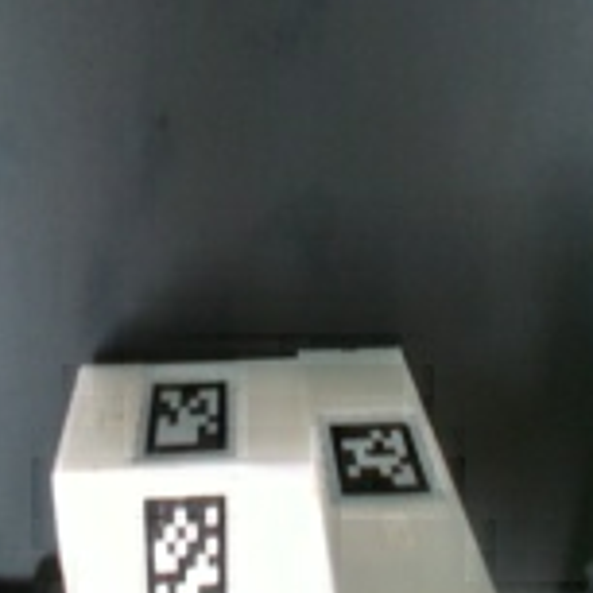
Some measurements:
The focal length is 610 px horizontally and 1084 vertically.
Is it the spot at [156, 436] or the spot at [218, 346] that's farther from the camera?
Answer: The more distant is the spot at [218, 346].
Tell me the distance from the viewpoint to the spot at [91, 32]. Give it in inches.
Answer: 6.1 inches, roughly.
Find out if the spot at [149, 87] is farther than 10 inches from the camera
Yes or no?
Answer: No.
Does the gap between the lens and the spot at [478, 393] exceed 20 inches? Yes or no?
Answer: No.
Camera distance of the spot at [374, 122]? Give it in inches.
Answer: Somewhere near 6.5 inches.
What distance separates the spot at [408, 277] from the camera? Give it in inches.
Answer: About 6.9 inches from the camera.
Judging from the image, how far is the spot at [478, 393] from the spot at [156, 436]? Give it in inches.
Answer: 3.7 inches or so.
